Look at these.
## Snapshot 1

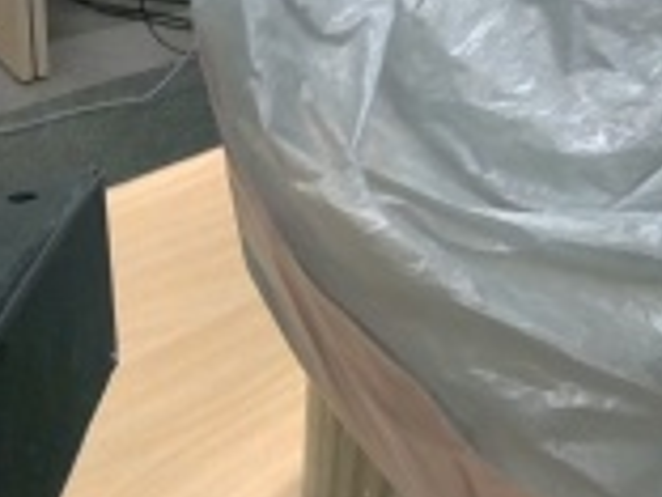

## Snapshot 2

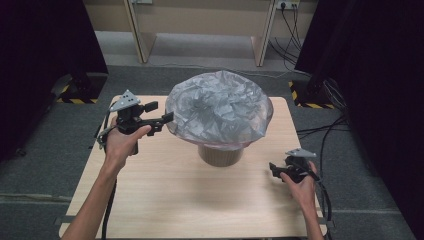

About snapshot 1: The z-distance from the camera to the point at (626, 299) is 150 mm.
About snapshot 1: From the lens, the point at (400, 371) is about 163 mm away.
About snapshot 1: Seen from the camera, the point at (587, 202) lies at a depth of 163 mm.
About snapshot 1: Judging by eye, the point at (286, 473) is 398 mm from the camera.
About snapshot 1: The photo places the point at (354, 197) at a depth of 159 mm.
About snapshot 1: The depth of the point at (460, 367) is 157 mm.
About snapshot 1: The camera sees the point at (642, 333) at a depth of 145 mm.
